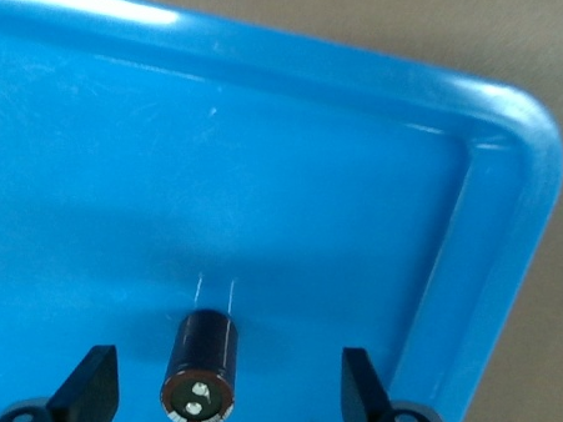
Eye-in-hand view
Prompt: Determine the distance from the point at (363,314) to the point at (325,21). (Unit: metres) Round it.
Response: Close to 0.13 metres.

Prompt: Which is more close to camera, the point at (325,21) or the point at (142,387)?
Response: The point at (325,21) is nearer the lens.

Prompt: Tell me the distance between the camera and the point at (10,100). (Unit: metres) Round it.
Response: Looks like 0.19 metres.

Prompt: How far do you reckon the point at (94,352) is from the point at (10,100) in metres? Round it.
Response: Around 0.12 metres.

Prompt: Is the point at (127,282) nearer the camera than the point at (152,15), or is it the reverse?
Response: The point at (152,15), by the look of it.

